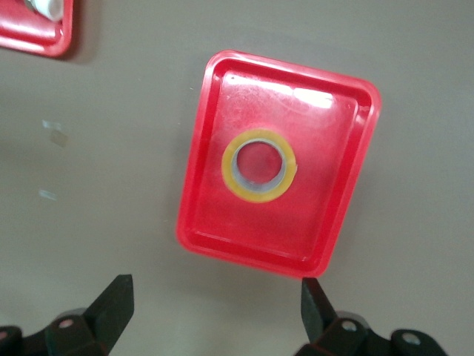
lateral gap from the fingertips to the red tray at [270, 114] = right by 6.5 centimetres
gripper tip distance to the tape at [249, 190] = 31.0 centimetres
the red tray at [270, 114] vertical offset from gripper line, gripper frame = up by 12.8 centimetres
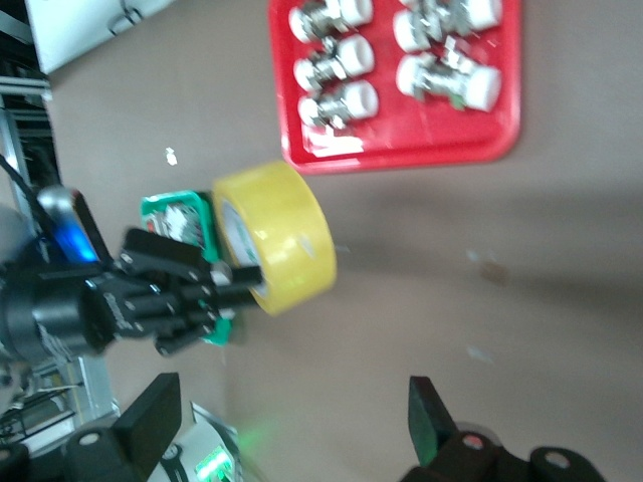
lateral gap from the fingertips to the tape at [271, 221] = left by 2.6 centimetres
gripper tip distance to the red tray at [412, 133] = 39.3 centimetres
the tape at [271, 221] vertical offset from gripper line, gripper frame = up by 6.1 centimetres
